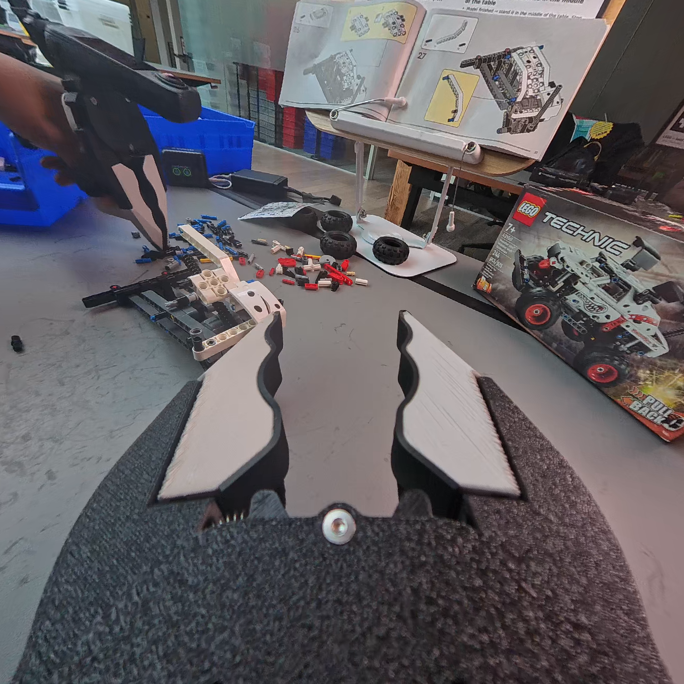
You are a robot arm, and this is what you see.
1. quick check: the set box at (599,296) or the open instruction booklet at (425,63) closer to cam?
The set box.
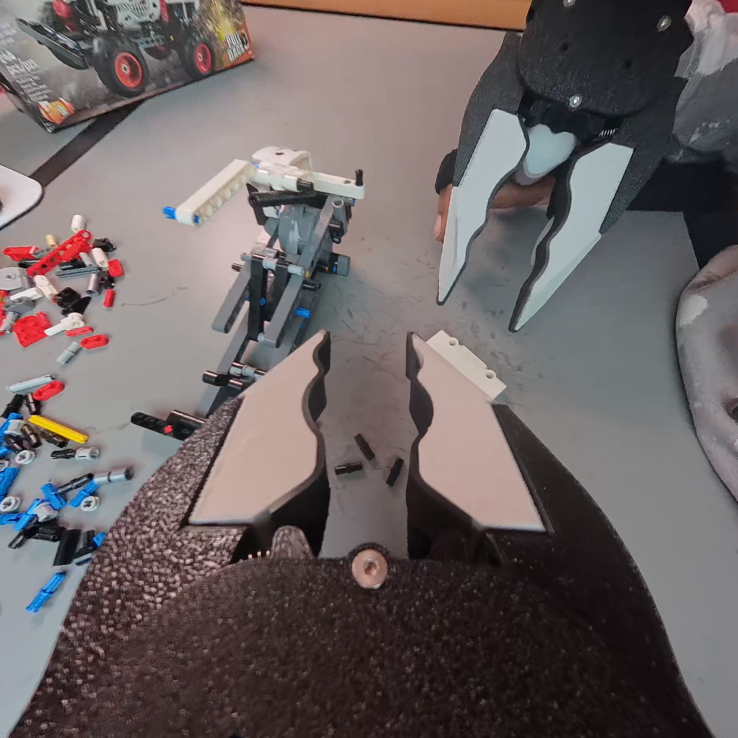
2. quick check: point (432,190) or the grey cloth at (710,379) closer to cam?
The grey cloth at (710,379).
